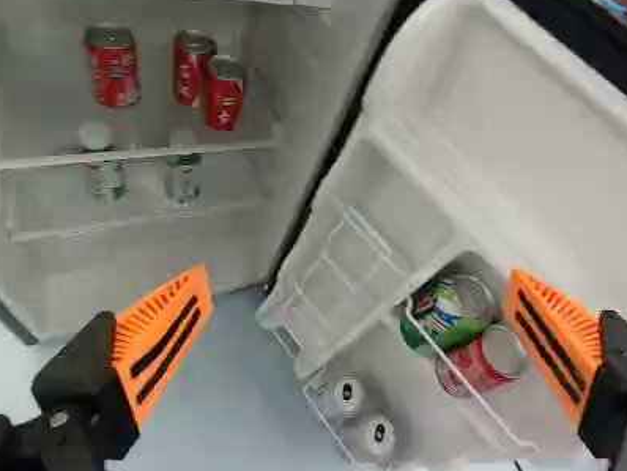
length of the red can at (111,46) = 10.7 centimetres.
